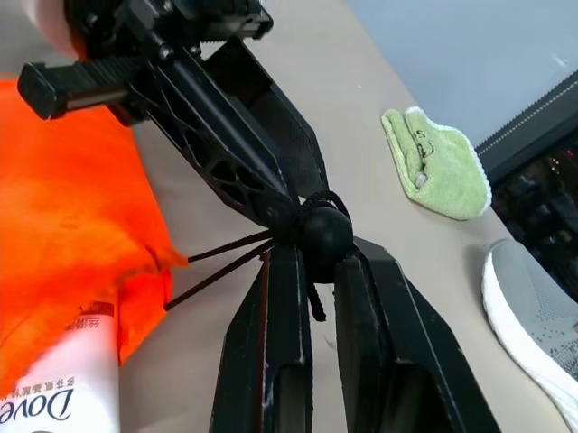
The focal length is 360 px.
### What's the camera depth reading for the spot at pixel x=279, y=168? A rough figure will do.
~11 centimetres

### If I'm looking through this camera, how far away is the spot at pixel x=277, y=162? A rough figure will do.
~11 centimetres

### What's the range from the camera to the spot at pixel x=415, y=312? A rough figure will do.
~7 centimetres

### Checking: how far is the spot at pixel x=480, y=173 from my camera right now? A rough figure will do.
~46 centimetres

